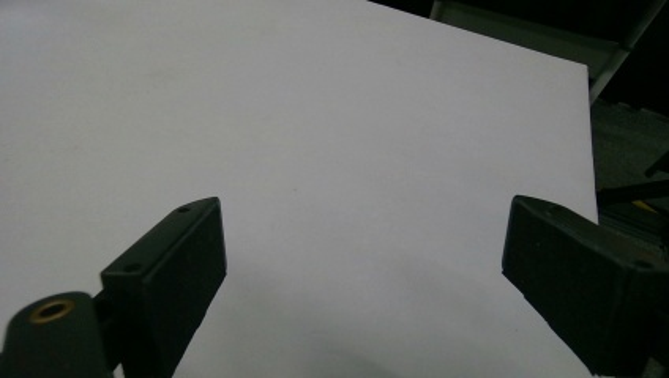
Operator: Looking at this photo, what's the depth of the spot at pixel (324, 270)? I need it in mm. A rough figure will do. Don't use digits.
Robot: one hundred fifty-eight millimetres
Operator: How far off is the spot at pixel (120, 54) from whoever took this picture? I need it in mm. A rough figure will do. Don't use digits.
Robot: two hundred sixty-nine millimetres
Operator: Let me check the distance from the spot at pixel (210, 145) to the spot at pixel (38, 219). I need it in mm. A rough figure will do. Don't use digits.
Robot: eighty-nine millimetres
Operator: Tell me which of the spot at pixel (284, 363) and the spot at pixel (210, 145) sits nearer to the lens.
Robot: the spot at pixel (284, 363)
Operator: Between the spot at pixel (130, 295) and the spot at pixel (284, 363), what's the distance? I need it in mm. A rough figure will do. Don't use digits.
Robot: eighty-three millimetres
